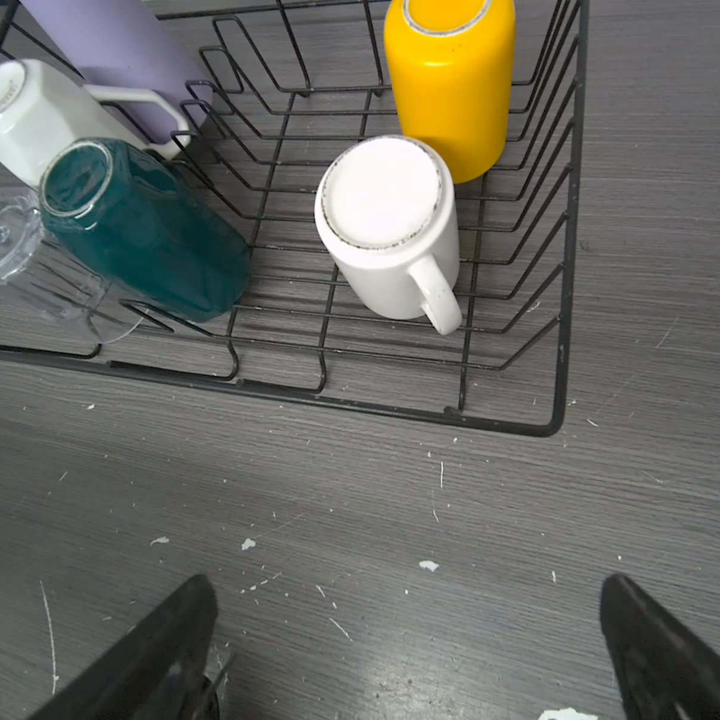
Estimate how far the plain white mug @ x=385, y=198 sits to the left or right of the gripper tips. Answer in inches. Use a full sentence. Measured left/right from the fingertips, the plain white mug @ x=385, y=198 sits 0.7 inches to the left.
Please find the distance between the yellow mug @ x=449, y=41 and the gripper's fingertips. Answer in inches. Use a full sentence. The separation between the fingertips and the yellow mug @ x=449, y=41 measures 10.1 inches.
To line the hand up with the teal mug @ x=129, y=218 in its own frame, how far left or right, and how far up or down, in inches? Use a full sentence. The in-plane displacement from the gripper axis to the teal mug @ x=129, y=218 amounts to 6.4 inches to the left and 2.1 inches up.
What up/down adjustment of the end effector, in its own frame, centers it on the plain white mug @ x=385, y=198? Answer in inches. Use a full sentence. The up/down move of the end effector in its own frame that lines it up with the plain white mug @ x=385, y=198 is 2.5 inches up.
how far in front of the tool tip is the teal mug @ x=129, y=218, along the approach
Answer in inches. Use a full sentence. The gripper's remaining advance to be level with the teal mug @ x=129, y=218 is 6.8 inches.
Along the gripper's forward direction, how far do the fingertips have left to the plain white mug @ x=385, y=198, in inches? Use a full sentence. The remaining forward travel before the fingers are even with the plain white mug @ x=385, y=198 is 7.0 inches.
